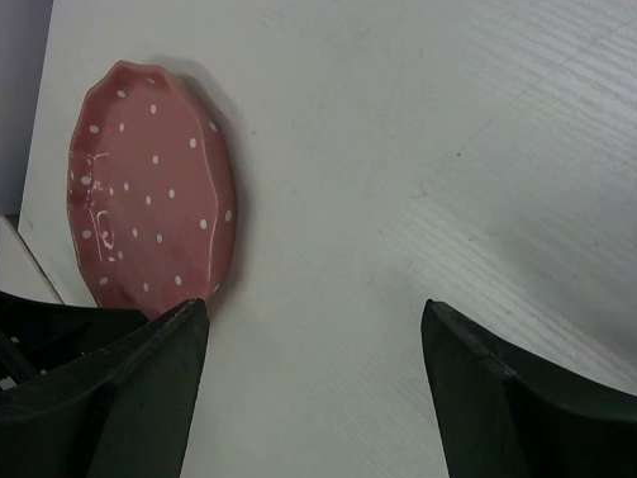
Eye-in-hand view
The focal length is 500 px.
Operator: How far away does the spot at 542,43 sit from the point where this was shot? Answer in centimetres. No need to be exact. Write numbers in words.
Robot: nineteen centimetres
Operator: whether the spot at 237,183 is farther from the viewer than the spot at 624,91
Yes or no?
Robot: yes
Operator: How far off is the spot at 583,310 from whoever took this picture? Answer in centimetres. No need to be exact. Write numbers in words.
Robot: nineteen centimetres
Operator: How far back from the lens is the spot at 332,350? Answer in centimetres. No need to be exact. Write numbers in words.
Robot: twenty-seven centimetres
Operator: How far apart are the spot at 332,350 and the spot at 267,20 in real space, point to point? Answer in centimetres. No need to be exact. Write numbers in words.
Robot: nineteen centimetres
Operator: What's the depth of the spot at 269,9 in this frame? Answer in centimetres. No need to be exact. Write numbers in words.
Robot: twenty-eight centimetres
Operator: Camera distance of the spot at 267,20? Answer in centimetres. No need to be exact. Write numbers in words.
Robot: twenty-eight centimetres
